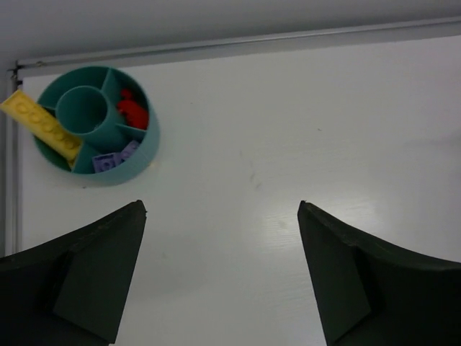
fingertip-to-small red lego lateral offset: Left 12.4 cm.
fingertip-to-round teal plastic bowl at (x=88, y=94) lateral offset: Left 17.3 cm.
gripper approach offset of the round teal plastic bowl: 22.2 cm.
